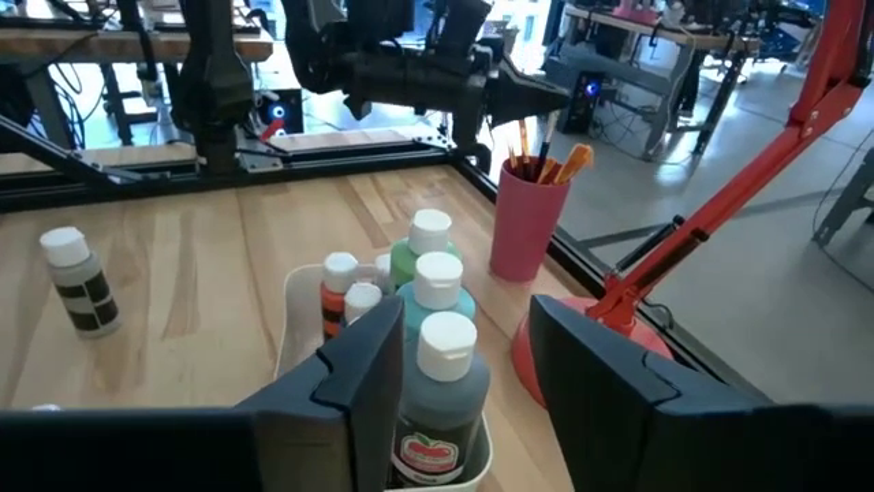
Do we move right or left to line up with the pink cup?
right
Report the distance the white cap seen at (447, 336) lies ahead of the fingertips along the gripper's heading. Roughly is fine.
8 cm
Relative to the gripper's current aim, how far over and up or down is the white cap seen at (447, 336)? Roughly is fine.
left 0 cm, down 6 cm
How far are the tips of the gripper jaws from the bottle seen at (74, 261)? Roughly is fine.
38 cm
if the hand moves 74 cm straight ahead, does it still fall short of the pink cup
no
